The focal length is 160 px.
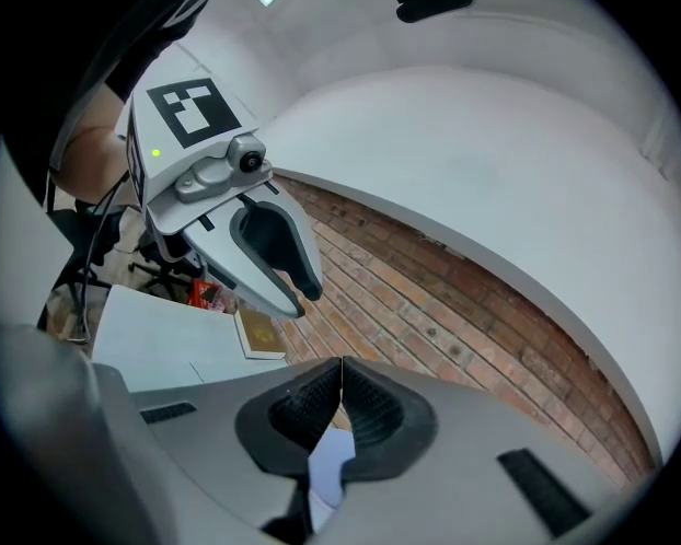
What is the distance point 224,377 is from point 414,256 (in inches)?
28.55

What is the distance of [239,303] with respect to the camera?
0.931m

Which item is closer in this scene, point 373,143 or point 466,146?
point 466,146

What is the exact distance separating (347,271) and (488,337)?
0.536 metres

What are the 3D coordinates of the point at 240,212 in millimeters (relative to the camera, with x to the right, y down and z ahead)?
(-76, -45, 111)

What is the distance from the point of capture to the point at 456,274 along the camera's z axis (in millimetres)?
471

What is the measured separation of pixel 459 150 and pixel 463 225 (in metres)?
0.336

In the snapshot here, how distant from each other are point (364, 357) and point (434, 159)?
2.394 ft

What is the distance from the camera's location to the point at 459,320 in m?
0.426

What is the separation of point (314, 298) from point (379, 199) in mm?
505

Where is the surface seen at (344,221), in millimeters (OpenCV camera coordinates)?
(18, -241, 762)

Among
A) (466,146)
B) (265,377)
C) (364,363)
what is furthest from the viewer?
(466,146)

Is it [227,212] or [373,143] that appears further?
[373,143]

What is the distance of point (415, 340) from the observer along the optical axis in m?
0.466

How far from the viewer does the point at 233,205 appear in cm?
10.6

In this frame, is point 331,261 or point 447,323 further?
point 331,261

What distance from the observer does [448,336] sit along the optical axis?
42.7 centimetres

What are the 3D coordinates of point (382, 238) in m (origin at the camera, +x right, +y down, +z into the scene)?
(0.168, -0.137, 0.639)

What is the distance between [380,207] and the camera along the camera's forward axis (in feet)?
1.929

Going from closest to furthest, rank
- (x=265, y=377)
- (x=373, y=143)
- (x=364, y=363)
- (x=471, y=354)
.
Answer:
1. (x=265, y=377)
2. (x=364, y=363)
3. (x=471, y=354)
4. (x=373, y=143)

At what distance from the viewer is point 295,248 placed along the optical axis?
146 mm

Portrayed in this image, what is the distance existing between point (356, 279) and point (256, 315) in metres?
0.485

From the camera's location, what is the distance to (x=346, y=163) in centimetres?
67.0
